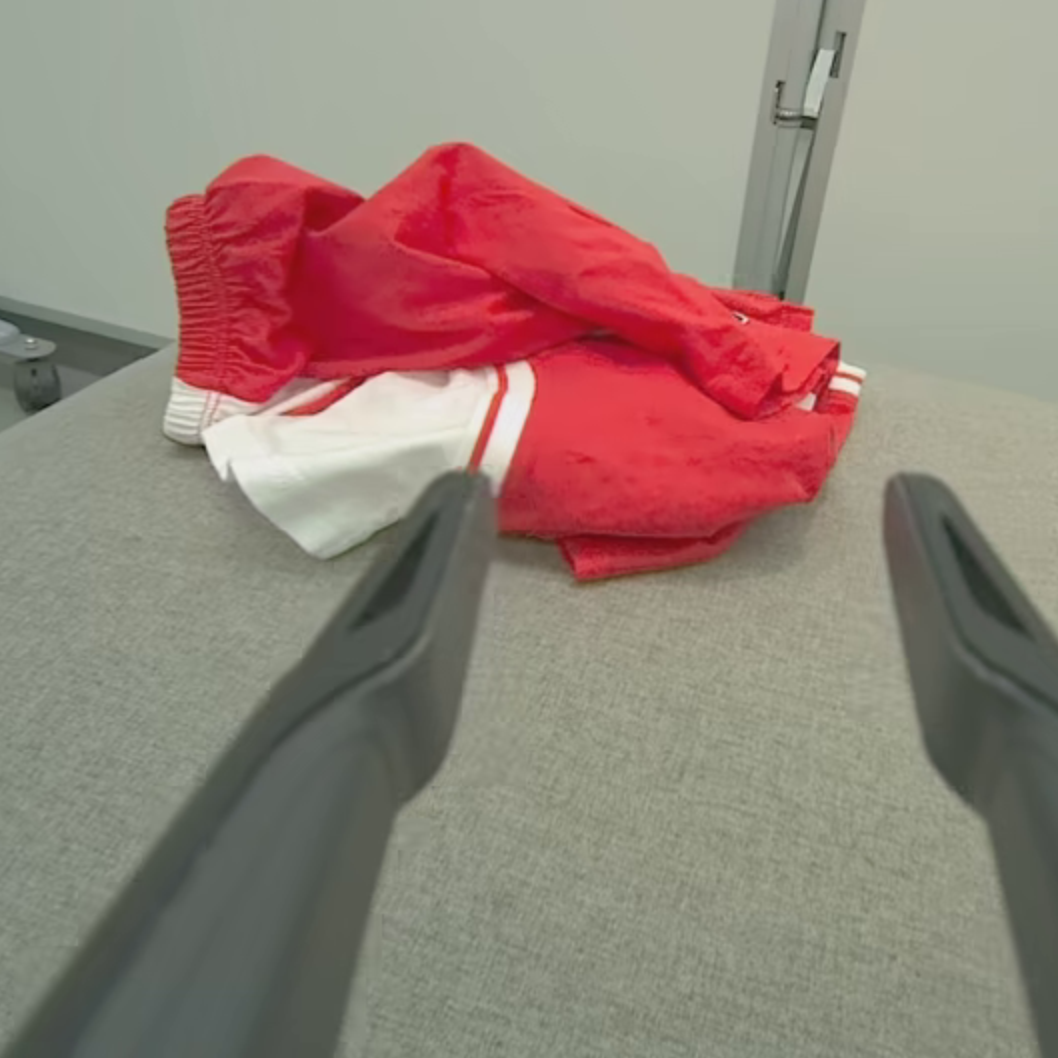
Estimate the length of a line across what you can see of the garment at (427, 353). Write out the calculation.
Real span ~ 27.7 cm
Edges: (182, 332), (859, 392)
Apparent span = sqrt((859 - 182)**2 + (392 - 332)**2) = 680 px
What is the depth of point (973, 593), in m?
0.088
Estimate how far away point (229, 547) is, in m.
0.326
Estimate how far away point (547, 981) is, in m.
0.219
